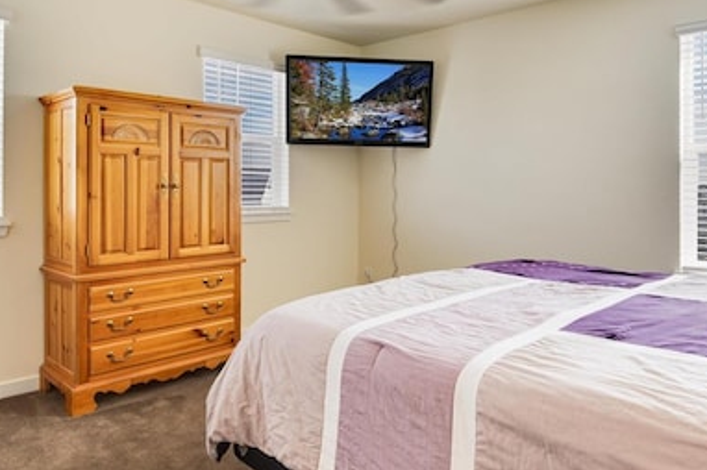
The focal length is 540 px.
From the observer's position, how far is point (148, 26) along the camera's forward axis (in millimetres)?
3865

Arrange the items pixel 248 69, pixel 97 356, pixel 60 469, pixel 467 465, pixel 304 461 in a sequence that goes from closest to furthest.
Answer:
pixel 467 465 → pixel 304 461 → pixel 60 469 → pixel 97 356 → pixel 248 69

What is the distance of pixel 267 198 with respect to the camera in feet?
15.4

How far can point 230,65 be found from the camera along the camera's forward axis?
14.2 ft

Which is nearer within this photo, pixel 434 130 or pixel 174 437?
pixel 174 437

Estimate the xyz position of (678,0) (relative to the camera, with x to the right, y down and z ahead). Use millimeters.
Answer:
(2087, -1502, 3129)

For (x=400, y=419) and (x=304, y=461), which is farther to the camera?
(x=304, y=461)

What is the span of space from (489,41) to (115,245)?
3.07m

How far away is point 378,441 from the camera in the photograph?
1564mm

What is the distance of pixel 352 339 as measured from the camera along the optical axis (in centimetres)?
171

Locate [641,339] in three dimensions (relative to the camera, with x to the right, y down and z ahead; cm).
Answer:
(86, 31, 155)

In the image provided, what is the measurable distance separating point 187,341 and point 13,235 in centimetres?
121

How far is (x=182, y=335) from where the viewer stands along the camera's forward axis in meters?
3.58

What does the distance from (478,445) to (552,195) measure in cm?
289

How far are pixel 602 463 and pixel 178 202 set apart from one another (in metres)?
2.97

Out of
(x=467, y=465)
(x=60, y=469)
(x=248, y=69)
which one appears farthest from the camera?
(x=248, y=69)

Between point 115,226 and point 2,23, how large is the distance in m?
1.41

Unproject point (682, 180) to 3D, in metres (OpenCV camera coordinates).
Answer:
(2.13, -0.35, 3.25)

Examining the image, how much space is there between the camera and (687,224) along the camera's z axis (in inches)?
129

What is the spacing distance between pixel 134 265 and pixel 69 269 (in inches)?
13.0

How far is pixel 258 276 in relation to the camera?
460 centimetres

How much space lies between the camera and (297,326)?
1.92m

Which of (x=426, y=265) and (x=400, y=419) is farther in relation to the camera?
(x=426, y=265)
